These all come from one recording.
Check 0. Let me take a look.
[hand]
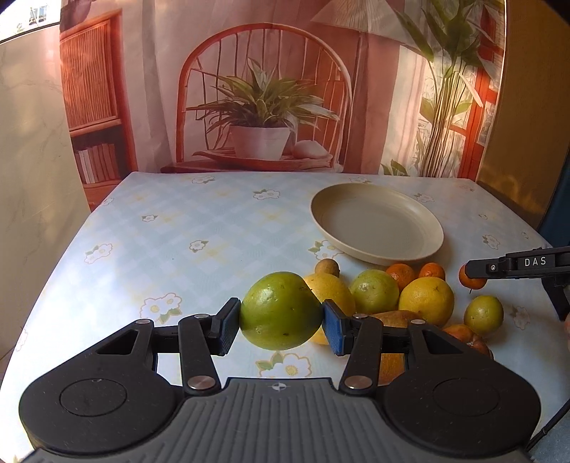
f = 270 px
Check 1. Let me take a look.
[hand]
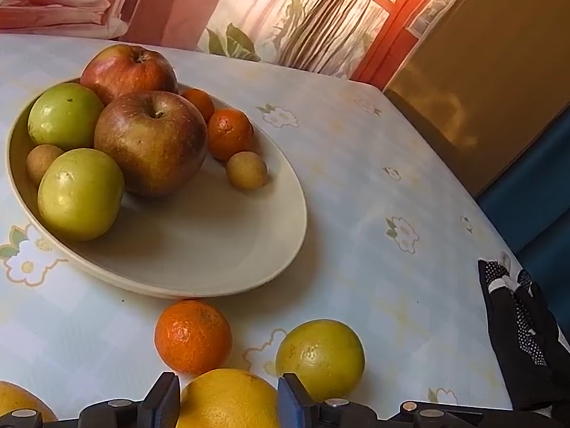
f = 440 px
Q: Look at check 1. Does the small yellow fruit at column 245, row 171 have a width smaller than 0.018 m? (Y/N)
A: N
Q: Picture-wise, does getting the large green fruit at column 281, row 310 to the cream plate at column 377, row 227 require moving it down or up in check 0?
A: up
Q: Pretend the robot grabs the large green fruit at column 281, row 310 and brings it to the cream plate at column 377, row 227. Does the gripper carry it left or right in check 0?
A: right
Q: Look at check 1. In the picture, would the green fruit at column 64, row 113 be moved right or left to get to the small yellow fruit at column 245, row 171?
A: right
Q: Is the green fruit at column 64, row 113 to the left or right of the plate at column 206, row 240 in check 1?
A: left
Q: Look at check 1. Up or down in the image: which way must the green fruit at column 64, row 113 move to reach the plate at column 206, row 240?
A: down
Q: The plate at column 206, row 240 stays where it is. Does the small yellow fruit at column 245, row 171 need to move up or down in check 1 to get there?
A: down
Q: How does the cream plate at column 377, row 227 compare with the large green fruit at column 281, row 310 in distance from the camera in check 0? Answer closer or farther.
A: farther
